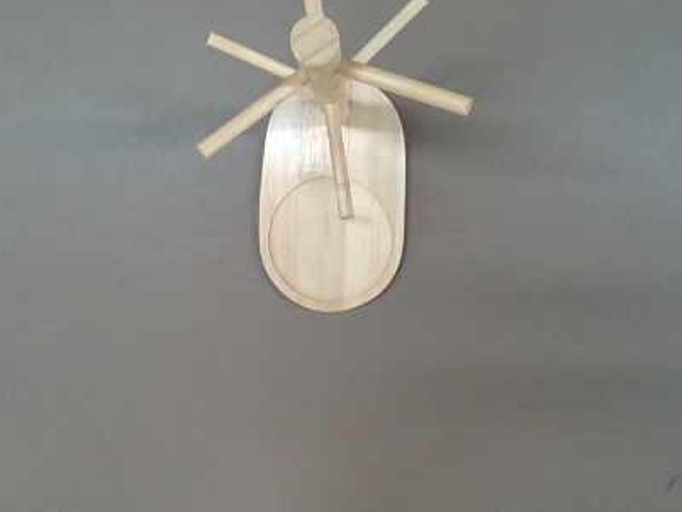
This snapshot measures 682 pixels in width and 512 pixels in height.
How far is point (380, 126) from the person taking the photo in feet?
2.03

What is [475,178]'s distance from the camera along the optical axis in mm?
630

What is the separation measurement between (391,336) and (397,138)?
0.621 ft

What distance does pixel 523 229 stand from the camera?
632 mm

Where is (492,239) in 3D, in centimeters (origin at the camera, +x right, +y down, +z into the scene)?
(14.5, -1.4, 63.4)

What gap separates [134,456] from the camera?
0.66 metres

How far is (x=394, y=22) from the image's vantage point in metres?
0.46

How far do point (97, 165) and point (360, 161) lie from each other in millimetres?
252

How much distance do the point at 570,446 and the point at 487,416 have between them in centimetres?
9.1

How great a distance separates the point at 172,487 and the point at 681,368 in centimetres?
52.8

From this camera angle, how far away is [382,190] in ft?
2.05

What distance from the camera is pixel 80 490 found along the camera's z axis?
66.7cm

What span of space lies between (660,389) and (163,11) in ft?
1.97

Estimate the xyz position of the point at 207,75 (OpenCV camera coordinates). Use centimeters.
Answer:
(-12.5, -16.7, 62.7)

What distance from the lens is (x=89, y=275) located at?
647 mm

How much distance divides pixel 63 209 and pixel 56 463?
0.27 metres

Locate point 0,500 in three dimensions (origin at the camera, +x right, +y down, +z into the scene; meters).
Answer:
(-0.362, 0.260, 0.671)

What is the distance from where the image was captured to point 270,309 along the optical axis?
64.5 centimetres
